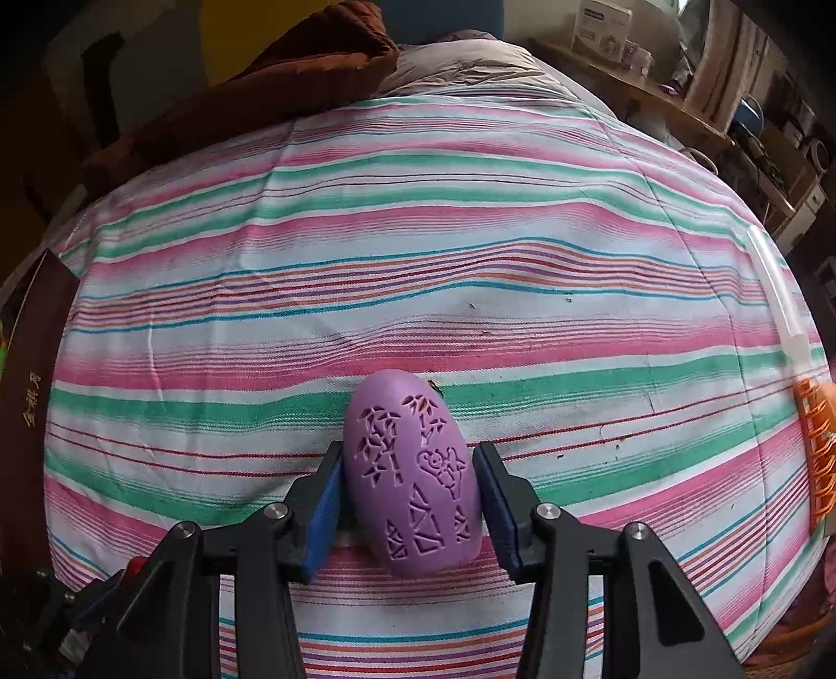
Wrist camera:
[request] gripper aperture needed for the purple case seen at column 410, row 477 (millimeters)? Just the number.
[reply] 43
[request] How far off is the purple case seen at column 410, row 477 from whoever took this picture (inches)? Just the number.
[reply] 3.8
